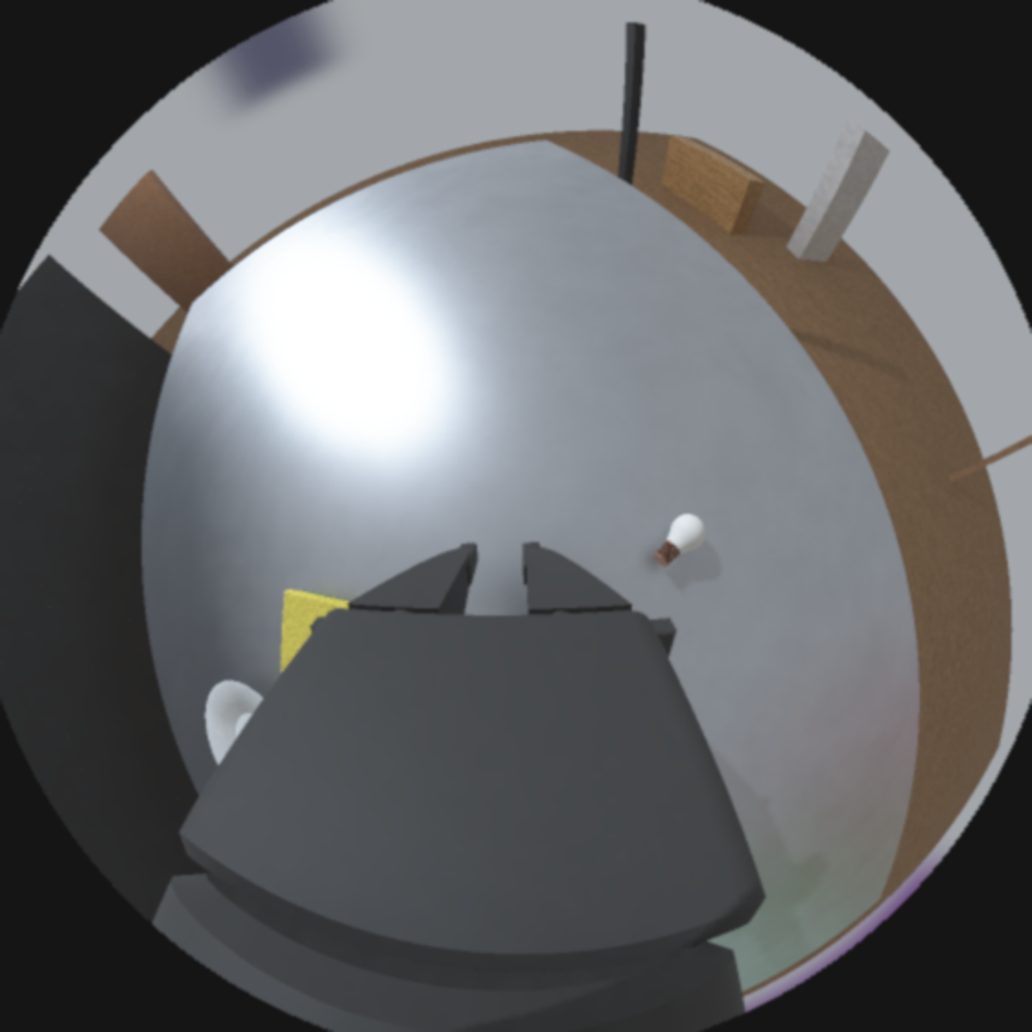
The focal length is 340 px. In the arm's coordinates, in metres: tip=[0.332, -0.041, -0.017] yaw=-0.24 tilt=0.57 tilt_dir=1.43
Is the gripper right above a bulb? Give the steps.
Bulb: pixel (680, 539)
Where the gripper would land: (518, 566)
Gap right in the image ≈ 0.097 m
Gap up in the image ≈ 0.010 m
Image right, in the arm's axes = (cos(yaw), sin(yaw)) = (cos(-0.24), sin(-0.24)) = (0.971, -0.238)
Image up, in the arm's axes = (-sin(yaw), cos(yaw)) = (0.238, 0.971)
Move = gap right × image right + gap up × image up = 0.097 × (0.971, -0.238) + 0.010 × (0.238, 0.971) = (0.097, -0.013) m
Goal = tip + move = (0.332, -0.041) + (0.097, -0.013) = (0.429, -0.054) m
Length of the move = √(0.097² + (-0.013)²) = 0.098 m
Lined up (within 0.02 m)? 0.098 ≥ 0.02, so no
